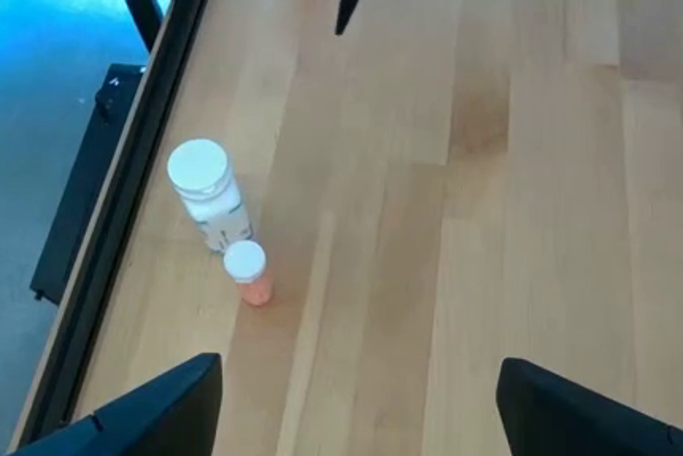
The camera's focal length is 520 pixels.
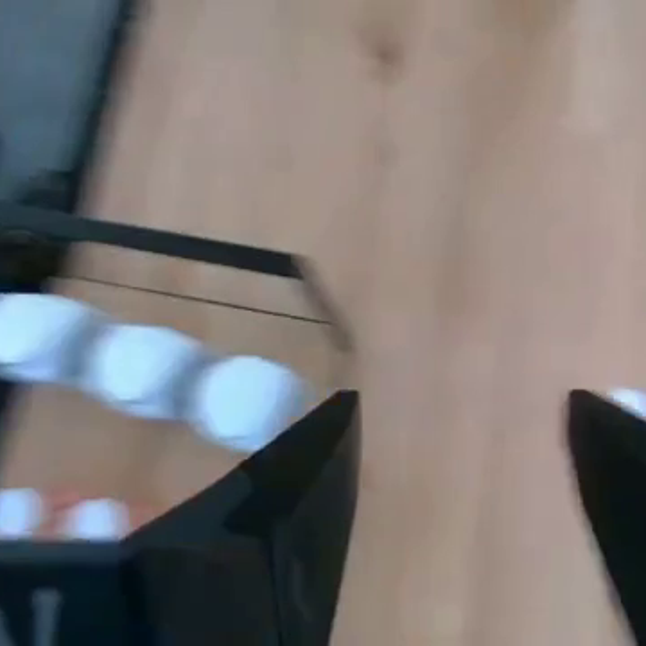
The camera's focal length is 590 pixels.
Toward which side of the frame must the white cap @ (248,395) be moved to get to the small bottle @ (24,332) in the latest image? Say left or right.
left
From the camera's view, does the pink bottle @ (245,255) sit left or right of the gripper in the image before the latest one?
left
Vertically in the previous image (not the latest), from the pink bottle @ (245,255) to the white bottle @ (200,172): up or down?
up
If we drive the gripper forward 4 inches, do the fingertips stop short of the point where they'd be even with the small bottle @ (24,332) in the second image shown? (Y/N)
Y
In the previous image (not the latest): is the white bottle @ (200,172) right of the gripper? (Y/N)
N
